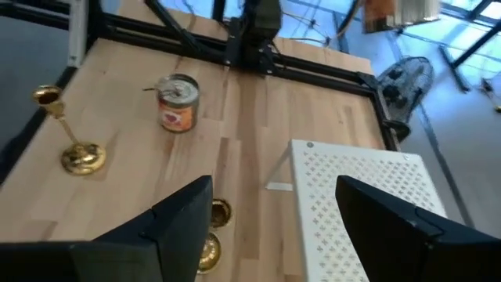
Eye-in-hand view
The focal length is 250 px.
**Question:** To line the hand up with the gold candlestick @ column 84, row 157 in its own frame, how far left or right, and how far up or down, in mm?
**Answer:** 298 mm left / 117 mm down

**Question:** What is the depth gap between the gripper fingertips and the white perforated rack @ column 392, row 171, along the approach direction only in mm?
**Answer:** 249 mm

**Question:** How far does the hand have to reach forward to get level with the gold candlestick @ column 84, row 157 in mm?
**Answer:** 287 mm

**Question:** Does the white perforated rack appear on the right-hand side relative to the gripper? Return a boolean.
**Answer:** true

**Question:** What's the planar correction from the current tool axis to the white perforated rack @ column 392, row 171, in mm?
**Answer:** 198 mm right / 123 mm down

